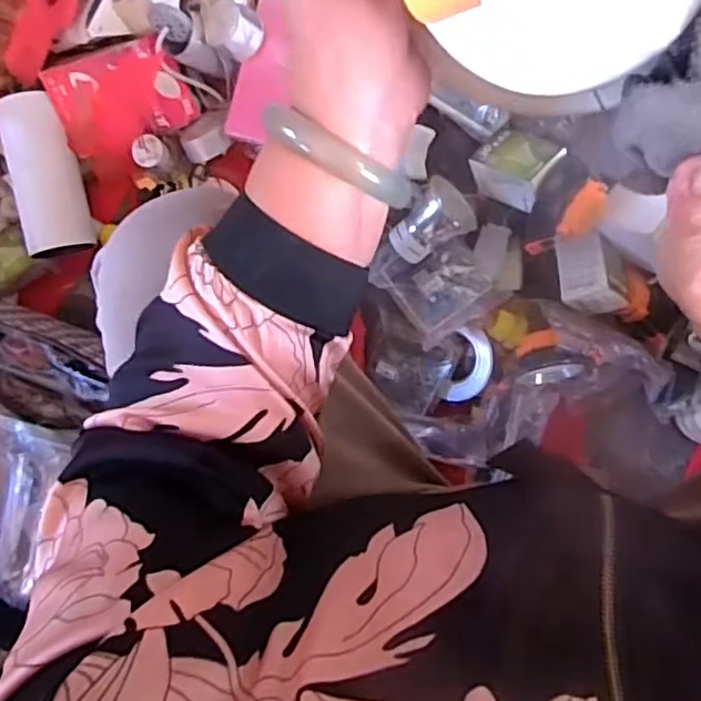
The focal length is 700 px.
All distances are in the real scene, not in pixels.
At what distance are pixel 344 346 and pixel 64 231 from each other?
1.925 feet

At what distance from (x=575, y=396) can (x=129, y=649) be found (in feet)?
2.198

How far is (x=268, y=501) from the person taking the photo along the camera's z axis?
1.118 ft

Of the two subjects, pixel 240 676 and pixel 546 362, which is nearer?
pixel 240 676

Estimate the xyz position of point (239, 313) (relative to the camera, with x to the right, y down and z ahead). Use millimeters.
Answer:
(-49, -16, 304)

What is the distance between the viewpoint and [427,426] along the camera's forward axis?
80.9cm

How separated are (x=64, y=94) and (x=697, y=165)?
73.0 cm

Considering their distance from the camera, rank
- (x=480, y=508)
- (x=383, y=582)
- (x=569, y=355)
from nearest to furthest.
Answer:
(x=383, y=582) → (x=480, y=508) → (x=569, y=355)

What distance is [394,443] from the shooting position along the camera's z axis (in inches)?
18.83

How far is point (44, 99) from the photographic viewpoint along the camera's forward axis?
77.0cm

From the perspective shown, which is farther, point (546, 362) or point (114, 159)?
point (114, 159)

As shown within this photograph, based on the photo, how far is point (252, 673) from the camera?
0.790ft

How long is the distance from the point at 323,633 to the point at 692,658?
0.430 ft

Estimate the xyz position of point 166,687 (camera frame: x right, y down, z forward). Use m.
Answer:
(-0.058, 0.106, 0.219)

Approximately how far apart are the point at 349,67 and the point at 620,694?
0.817 ft

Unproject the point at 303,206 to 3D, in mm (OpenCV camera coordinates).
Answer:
(-20, -61, 294)

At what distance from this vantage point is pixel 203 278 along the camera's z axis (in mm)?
309

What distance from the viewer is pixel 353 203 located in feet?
1.001

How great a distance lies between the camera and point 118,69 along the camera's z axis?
2.458ft

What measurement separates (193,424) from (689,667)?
213 millimetres

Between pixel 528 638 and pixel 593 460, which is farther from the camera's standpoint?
pixel 593 460

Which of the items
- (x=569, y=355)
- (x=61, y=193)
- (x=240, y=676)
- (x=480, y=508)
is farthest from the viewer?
(x=61, y=193)

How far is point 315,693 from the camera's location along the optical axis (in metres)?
0.233
